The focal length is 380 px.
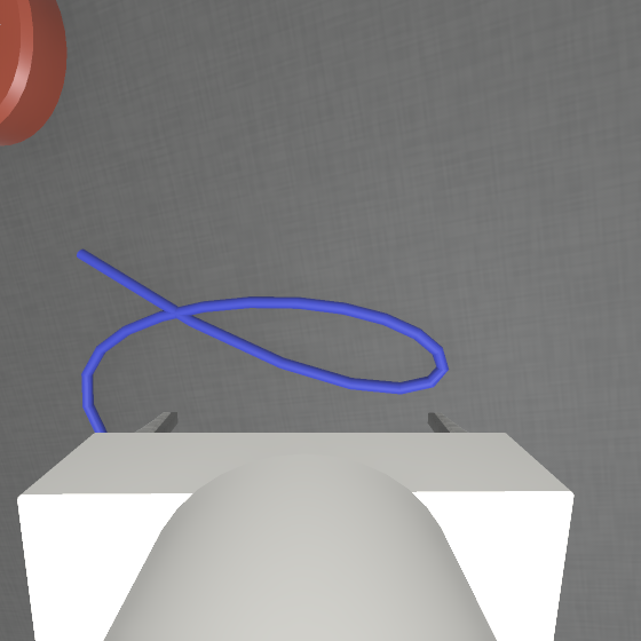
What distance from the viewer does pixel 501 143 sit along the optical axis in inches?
5.88

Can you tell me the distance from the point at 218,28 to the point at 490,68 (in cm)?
11.4

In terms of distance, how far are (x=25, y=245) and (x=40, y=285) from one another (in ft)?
0.073

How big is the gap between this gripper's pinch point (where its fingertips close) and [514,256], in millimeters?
108

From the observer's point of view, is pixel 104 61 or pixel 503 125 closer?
pixel 503 125

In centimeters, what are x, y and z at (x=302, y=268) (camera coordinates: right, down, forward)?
(-0.8, -2.4, 17.6)

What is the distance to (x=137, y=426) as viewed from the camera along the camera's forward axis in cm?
21.3

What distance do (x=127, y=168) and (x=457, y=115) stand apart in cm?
15.2

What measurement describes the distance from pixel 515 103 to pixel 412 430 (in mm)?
143

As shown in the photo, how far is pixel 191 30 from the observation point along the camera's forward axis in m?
0.166

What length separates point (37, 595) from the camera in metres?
0.073

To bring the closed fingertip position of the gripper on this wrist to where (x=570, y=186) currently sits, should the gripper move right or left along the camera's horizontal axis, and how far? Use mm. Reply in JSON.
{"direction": "right", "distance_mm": 103}

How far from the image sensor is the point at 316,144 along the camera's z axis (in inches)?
6.46

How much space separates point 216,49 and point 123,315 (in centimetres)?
13.4

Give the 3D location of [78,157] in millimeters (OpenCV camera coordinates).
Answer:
(-120, -81, 189)

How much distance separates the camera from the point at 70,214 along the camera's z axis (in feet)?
0.644

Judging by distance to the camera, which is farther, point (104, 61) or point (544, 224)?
point (104, 61)

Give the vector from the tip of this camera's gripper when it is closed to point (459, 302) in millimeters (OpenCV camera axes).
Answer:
(66, -47, 11)

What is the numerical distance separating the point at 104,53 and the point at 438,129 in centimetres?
15.7

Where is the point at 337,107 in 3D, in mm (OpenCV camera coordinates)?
(7, -89, 160)

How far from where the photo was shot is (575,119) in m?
0.143

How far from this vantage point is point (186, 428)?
206 mm

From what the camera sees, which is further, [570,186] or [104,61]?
[104,61]

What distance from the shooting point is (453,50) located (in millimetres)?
147
